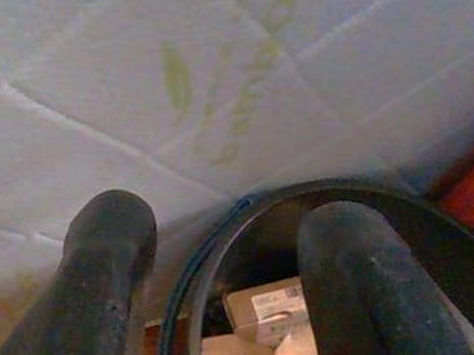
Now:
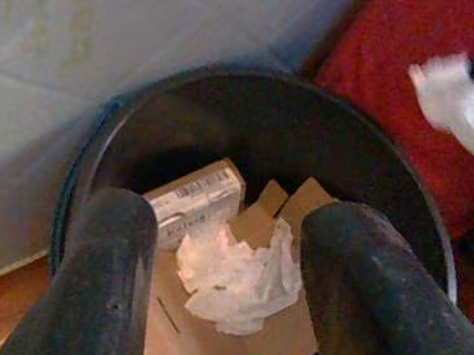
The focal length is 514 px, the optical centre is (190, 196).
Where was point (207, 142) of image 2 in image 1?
hidden
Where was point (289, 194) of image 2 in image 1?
hidden
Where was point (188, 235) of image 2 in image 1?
[290, 335]
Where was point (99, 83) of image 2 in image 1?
[237, 181]
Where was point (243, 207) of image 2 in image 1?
hidden
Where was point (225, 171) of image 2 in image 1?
hidden
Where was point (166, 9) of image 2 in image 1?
[311, 127]
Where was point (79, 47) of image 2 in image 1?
[229, 150]
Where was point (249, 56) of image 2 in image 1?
[378, 174]
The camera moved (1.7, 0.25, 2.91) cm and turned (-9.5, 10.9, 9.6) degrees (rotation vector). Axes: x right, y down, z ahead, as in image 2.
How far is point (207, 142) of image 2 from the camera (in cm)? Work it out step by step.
Match in image 1: hidden, so can't triangulate
Estimated depth ≈ 48.2 cm
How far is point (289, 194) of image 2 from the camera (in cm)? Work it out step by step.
Match in image 1: hidden, so can't triangulate
Estimated depth ≈ 51.5 cm
